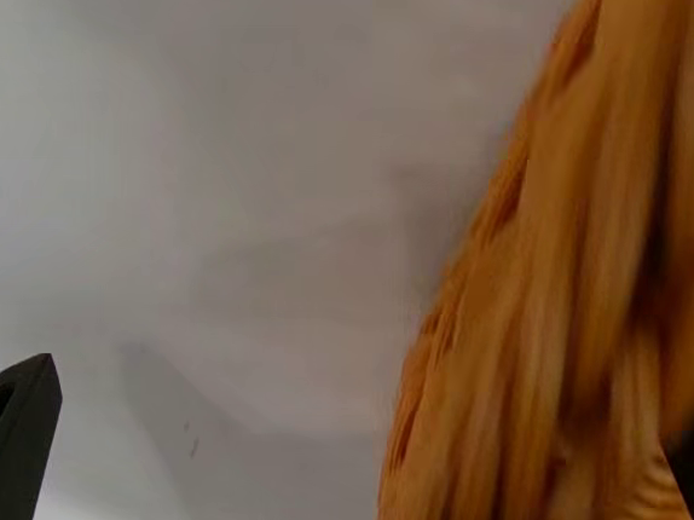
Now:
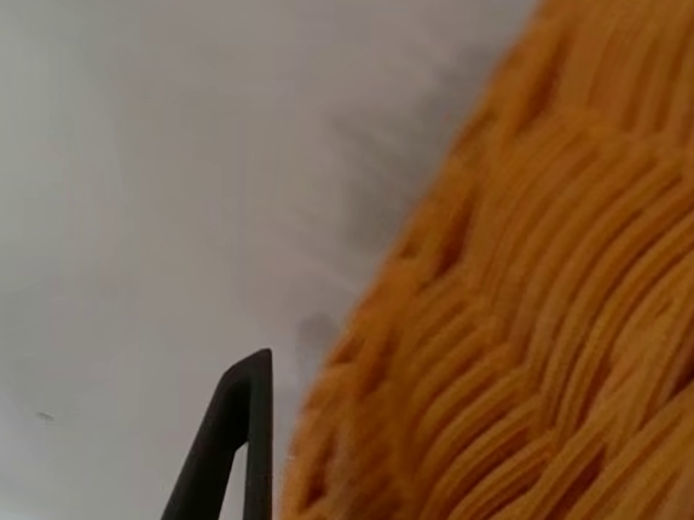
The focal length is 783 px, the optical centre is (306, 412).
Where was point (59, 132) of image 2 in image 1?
[276, 198]
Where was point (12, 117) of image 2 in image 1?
[235, 181]
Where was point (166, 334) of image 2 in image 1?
[330, 395]
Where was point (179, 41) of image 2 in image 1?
[407, 126]
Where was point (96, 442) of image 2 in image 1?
[239, 488]
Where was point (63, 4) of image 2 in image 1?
[307, 83]
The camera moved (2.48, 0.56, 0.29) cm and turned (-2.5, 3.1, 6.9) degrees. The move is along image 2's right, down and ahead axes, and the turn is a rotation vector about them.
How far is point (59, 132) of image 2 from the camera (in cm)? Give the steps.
Same point in image 1: (276, 198)
Lens distortion: small
With the camera's turn undone = (276, 198) rotated by (2.5, -3.1, -6.9) degrees = (205, 168)
Shift in x = 205 - 59 = 146 px
Pixels from centre = 205 - 306 = -101 px
Depth = (focal length * move right - pixels from centre * move ahead) / shift = (783 * 2.48 - (-101) * 0.29) / 146 = (1941.84 - (-29.29)) / 146 = 1971.13 / 146 = 13.5 cm
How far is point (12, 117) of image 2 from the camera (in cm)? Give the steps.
Same point in image 1: (235, 181)
Lens distortion: small
With the camera's turn undone = (235, 181) rotated by (2.5, -3.1, -6.9) degrees = (161, 155)
Shift in x = 161 - 12 = 149 px
Pixels from centre = 161 - 306 = -145 px
Depth = (focal length * move right - pixels from centre * move ahead) / shift = (783 * 2.48 - (-145) * 0.29) / 149 = (1941.84 - (-42.05)) / 149 = 1983.89 / 149 = 13.3 cm
